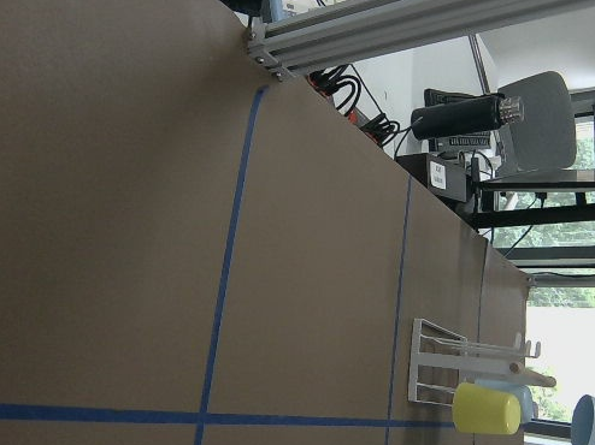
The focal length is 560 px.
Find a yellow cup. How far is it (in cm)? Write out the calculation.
Position in the image: (483, 409)
Edge pixels: (453, 408), (519, 408)
Span in the image = 519 − 453 = 66 px
Actual span ≈ 9.7 cm
Depth = focal length × actual span / span in the image = 560 × 9.7 / 66 = 82.3 cm
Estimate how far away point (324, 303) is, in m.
0.707
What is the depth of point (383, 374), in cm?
82.6
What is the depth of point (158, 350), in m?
0.483
